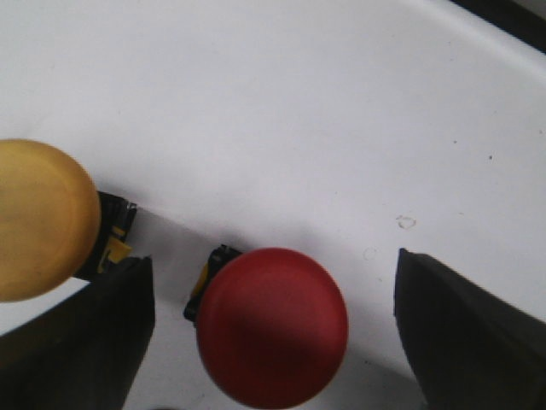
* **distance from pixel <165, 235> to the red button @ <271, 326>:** 85 mm
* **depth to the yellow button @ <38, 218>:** 98 mm
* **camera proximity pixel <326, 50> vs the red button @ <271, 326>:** The red button @ <271, 326>
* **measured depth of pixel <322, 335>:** 106 mm
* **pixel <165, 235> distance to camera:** 175 mm
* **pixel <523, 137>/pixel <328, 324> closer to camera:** Pixel <328, 324>
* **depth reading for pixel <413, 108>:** 206 mm
